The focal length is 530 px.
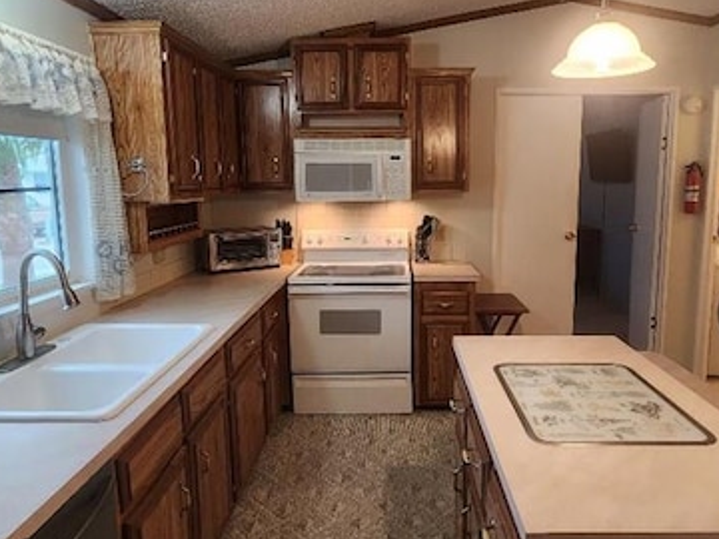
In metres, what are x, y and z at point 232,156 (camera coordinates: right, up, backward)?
(-0.78, 0.71, -3.33)

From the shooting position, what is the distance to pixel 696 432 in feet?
3.79

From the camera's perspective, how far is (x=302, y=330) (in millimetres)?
3192

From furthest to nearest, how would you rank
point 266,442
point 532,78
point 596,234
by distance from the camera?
1. point 596,234
2. point 532,78
3. point 266,442

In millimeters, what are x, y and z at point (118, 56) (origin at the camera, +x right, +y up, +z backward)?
(-1019, 916, -2291)

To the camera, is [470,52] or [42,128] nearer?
[42,128]

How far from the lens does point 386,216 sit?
143 inches

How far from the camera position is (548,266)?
366 cm

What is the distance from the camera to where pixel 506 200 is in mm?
3598

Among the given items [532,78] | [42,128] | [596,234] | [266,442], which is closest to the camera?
[42,128]

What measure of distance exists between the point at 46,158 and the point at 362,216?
6.27 feet

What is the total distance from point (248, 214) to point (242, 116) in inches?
26.6

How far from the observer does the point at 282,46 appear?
135 inches

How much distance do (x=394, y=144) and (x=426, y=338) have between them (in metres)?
1.19

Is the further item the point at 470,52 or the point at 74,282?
the point at 470,52

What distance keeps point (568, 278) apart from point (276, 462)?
2.28m

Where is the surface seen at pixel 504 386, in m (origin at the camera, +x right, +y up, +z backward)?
(0.40, -0.31, -1.44)

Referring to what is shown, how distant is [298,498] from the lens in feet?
8.06

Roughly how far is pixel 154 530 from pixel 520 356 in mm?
1168

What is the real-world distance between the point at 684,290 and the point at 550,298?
36.4 inches

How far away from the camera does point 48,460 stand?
1.19m

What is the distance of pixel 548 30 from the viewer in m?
3.42
